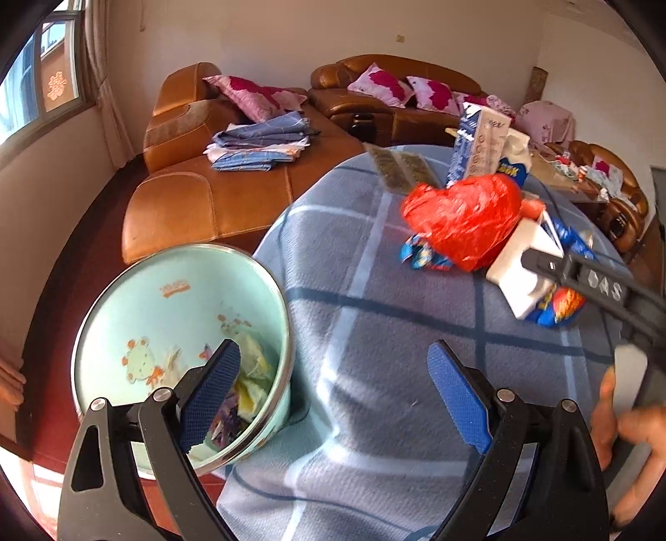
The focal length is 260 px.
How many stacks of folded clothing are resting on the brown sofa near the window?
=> One stack.
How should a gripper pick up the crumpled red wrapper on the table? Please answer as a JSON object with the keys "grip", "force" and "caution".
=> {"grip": "Close the jaws around the middle of the crumpled wrapper from above or from the sides.", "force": "Use light pressure, as the thin material deforms easily.", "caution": "Avoid catching the tablecloth or knocking over the neighbouring packages."}
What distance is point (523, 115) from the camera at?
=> approx. 90.4 in
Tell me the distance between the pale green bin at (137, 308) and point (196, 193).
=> approx. 24.9 in
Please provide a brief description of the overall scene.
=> The photo shows a living room with brown leather sofas and pink-and-white cushions arranged along pale walls. In the foreground, a table covered with a blue checked cloth holds several packages and wrappers, and a round bin stands beside it. The jaws of a gripper extend into the view from the lower edge, and a person's hand is visible at the right.
